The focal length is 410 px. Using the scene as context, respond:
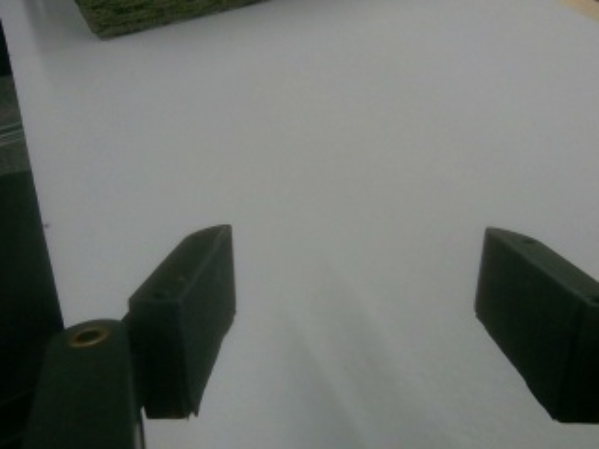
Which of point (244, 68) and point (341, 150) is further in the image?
point (244, 68)

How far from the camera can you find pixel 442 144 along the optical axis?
273mm

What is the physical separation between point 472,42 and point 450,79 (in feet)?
0.23

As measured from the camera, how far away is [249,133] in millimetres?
280

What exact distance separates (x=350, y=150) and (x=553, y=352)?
0.21 meters

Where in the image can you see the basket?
(156, 14)

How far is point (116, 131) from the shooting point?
28.2 cm

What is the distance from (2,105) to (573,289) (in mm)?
1624

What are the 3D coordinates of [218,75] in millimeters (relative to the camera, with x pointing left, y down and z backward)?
(64, -117, -323)

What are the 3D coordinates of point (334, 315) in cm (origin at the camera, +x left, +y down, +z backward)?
(-1.7, 4.4, -19.7)

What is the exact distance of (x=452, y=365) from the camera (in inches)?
7.11

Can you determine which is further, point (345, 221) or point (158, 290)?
point (345, 221)

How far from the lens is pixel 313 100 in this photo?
0.30m

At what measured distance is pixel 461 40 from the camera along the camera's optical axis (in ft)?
1.18

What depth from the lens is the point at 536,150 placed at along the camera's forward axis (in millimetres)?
269

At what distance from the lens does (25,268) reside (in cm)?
27.5

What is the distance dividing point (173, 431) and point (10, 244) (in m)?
0.21

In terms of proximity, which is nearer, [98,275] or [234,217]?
[98,275]
